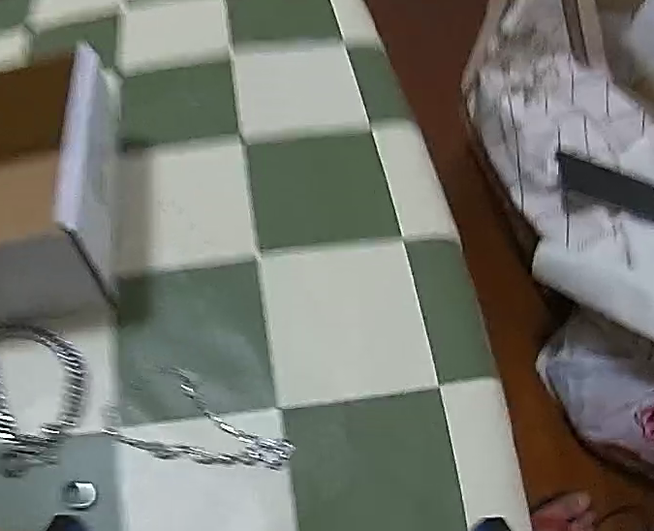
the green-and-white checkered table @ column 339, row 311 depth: 11.2 in
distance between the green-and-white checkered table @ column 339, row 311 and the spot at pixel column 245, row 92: 6.2 in
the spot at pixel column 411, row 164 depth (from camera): 13.1 in
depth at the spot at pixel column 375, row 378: 10.6 in
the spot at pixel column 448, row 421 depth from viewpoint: 10.2 in
